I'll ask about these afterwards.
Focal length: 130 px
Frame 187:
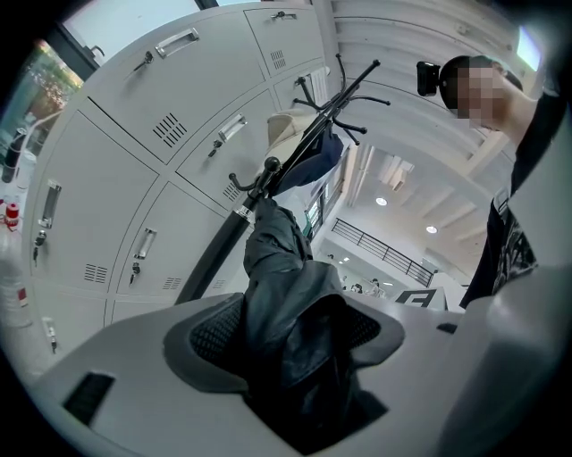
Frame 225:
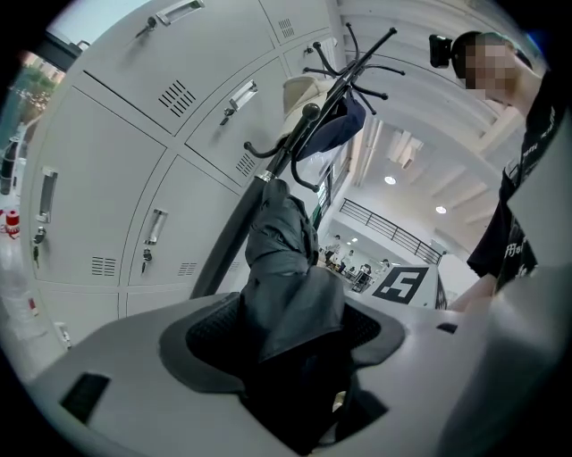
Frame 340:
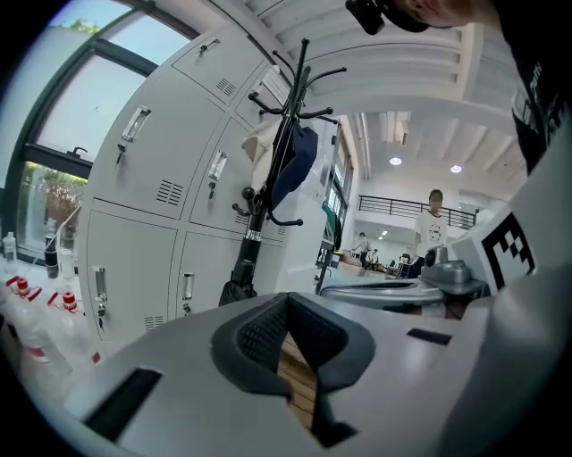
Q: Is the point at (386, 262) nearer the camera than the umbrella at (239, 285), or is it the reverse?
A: The umbrella at (239, 285)
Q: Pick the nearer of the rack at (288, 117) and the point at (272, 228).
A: The rack at (288, 117)
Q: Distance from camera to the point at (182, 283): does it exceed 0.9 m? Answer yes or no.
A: No
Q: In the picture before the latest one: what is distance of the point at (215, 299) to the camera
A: 0.084 m
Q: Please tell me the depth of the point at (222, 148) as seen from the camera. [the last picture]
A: 0.410 m
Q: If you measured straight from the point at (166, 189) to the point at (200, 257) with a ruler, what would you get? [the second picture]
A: 0.290 m
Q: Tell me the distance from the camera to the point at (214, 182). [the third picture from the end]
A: 0.395 m
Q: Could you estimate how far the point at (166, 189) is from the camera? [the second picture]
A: 0.261 m
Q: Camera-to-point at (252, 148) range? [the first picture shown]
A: 0.445 m
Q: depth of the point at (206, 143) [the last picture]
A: 0.360 m
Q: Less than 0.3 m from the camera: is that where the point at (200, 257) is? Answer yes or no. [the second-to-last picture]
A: No
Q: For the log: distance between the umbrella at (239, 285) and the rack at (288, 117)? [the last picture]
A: 0.482 m
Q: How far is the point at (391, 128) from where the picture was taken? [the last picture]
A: 3.216 m
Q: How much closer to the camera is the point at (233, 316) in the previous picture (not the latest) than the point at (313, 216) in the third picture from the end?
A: 4.049 m
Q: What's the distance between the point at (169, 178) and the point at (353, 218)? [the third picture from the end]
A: 6.792 m
